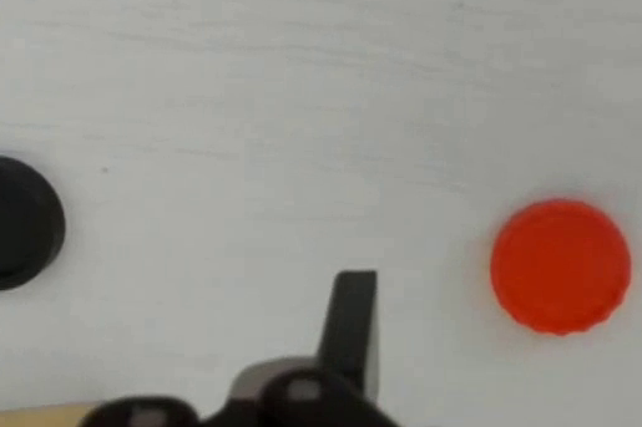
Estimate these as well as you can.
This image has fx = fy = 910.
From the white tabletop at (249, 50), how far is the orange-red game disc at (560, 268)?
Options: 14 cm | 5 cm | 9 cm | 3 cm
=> 9 cm
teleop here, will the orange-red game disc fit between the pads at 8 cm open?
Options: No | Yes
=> Yes
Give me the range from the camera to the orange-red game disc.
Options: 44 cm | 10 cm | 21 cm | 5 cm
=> 21 cm
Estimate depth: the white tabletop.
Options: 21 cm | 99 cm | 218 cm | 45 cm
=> 21 cm
